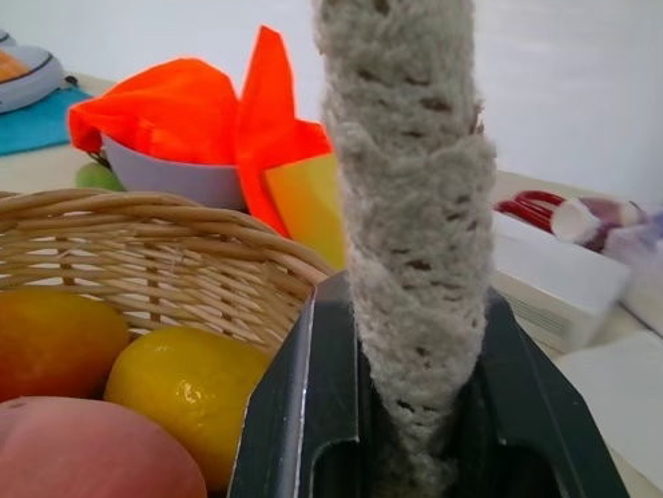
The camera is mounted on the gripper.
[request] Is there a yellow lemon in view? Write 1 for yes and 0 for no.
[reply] 1
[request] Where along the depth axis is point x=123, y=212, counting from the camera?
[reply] around 20.3cm
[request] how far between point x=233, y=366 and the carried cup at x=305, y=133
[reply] not visible
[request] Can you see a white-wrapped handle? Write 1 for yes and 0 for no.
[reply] 1
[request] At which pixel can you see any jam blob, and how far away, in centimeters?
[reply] can't see any jam blob
